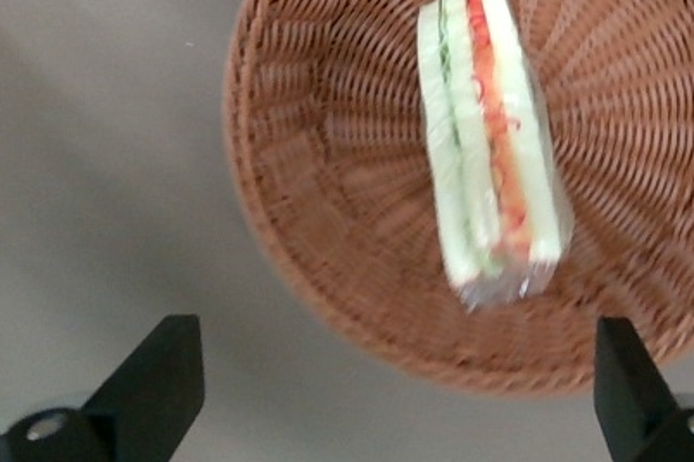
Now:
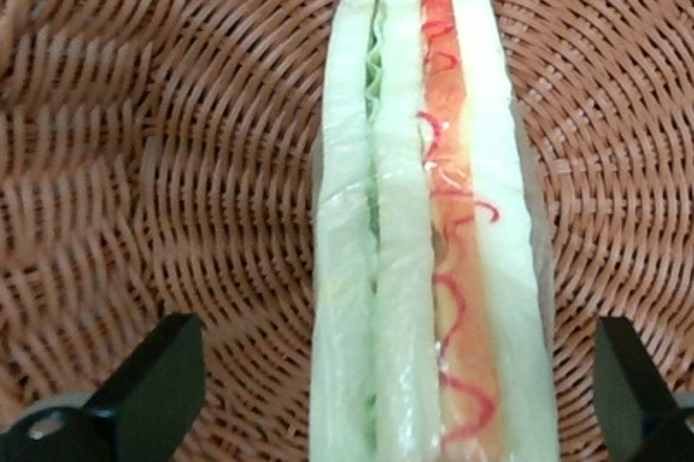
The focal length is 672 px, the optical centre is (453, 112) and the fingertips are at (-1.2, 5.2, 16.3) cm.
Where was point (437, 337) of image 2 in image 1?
[495, 190]
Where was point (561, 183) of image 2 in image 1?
[578, 95]
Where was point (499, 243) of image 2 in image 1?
[521, 140]
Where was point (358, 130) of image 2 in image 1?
[441, 91]
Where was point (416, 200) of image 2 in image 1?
[477, 125]
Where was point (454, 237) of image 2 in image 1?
[498, 140]
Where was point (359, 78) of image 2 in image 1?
[437, 61]
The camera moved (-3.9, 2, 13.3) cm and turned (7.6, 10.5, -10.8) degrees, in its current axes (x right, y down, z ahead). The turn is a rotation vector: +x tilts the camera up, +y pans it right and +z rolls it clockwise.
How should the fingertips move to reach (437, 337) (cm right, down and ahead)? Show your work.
Same point in image 1: (495, 190)
Lens distortion: small
With the camera's turn undone = (495, 190) rotated by (-7.6, -10.5, 10.8) degrees = (347, 278)
Parallax in x = 347 − 437 = -90 px
Pixels from centre = 347 − 453 = -106 px
Depth = (focal length × move right − pixels from centre × move ahead) / parallax = (672 × (-3.9) − (-106) × 13.3) / (-90) = (-2620.8 − (-1409.8)) / (-90) = -1211 / (-90) = 13.5 cm
Right of the camera = (x − centre x) × depth / focal length = (437 − 453) × 13.5 / 672 = -0.3 cm
Down from the camera = (y − centre y) × depth / focal length = (337 − 112) × 13.5 / 672 = 4.5 cm
From the fingertips = (right, down, depth) − fingertips = (-0.3, 4.5, 13.5) − (-1.2, 5.2, 16.3) = (0.9, -0.7, -2.8) cm
Between the fingers? maybe
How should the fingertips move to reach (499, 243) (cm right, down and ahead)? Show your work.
Same point in image 1: (521, 140)
Lens distortion: small
With the camera's turn undone = (521, 140) rotated by (-7.6, -10.5, 10.8) degrees = (383, 231)
Parallax in x = 383 − 499 = -116 px
Pixels from centre = 383 − 453 = -70 px
Depth = (focal length × move right − pixels from centre × move ahead) / parallax = (672 × (-3.9) − (-70) × 13.3) / (-116) = (-2620.8 − (-931)) / (-116) = -1689.8 / (-116) = 14.6 cm
Right of the camera = (x − centre x) × depth / focal length = (499 − 453) × 14.6 / 672 = 1.0 cm
Down from the camera = (y − centre y) × depth / focal length = (243 − 112) × 14.6 / 672 = 2.8 cm
From the fingertips = (right, down, depth) − fingertips = (1.0, 2.8, 14.6) − (-1.2, 5.2, 16.3) = (2.2, -2.4, -1.7) cm
Between the fingers? no
